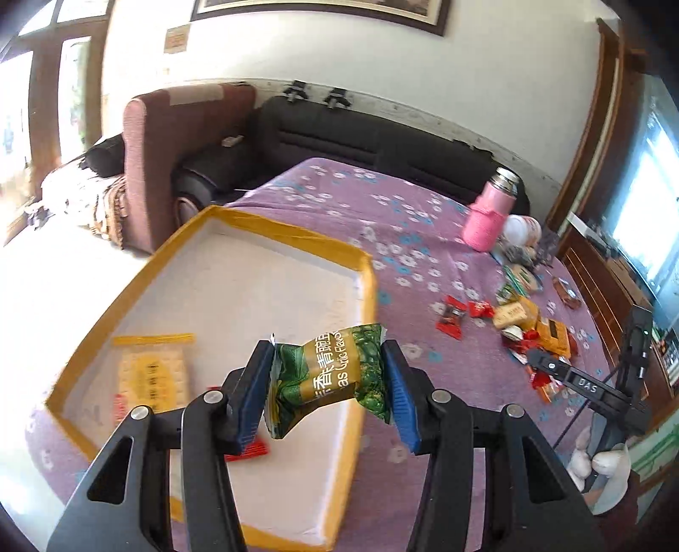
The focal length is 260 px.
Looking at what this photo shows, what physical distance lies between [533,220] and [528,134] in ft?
4.274

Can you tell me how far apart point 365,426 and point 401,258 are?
273mm

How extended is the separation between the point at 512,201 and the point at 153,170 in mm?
1392

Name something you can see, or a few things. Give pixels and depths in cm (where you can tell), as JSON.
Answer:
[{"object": "gold-rimmed white box", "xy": [263, 225], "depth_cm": 32.7}, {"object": "red candy", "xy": [250, 451]}, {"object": "yellow cracker pack", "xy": [150, 373], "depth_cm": 16.4}, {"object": "dark sofa", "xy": [365, 136], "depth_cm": 134.0}, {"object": "green pea snack packet", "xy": [331, 375], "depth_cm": 9.3}]

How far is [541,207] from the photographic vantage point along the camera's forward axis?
140.5 centimetres

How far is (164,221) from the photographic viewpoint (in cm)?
122.8

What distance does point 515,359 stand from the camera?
29.2 centimetres

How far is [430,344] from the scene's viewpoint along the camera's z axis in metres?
0.289

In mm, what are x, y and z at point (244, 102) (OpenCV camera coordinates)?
(-542, -1166, 1385)

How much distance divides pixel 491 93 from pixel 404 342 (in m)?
1.798

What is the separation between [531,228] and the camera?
53.0cm

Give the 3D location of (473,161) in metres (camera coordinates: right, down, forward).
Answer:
(0.898, -0.715, 1.304)

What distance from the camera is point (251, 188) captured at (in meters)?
1.254

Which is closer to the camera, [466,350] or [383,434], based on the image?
[383,434]

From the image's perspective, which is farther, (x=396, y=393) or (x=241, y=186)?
(x=241, y=186)

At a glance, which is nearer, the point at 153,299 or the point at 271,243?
the point at 153,299

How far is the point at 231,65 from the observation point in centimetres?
136.7

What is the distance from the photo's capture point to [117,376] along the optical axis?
16.2cm
